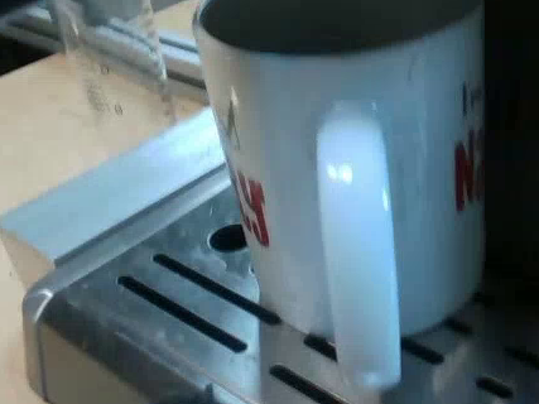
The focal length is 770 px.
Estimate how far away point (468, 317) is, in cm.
24.8
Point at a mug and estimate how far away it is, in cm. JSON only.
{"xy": [342, 63], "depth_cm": 18.4}
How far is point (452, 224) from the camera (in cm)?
22.7
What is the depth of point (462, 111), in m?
0.209
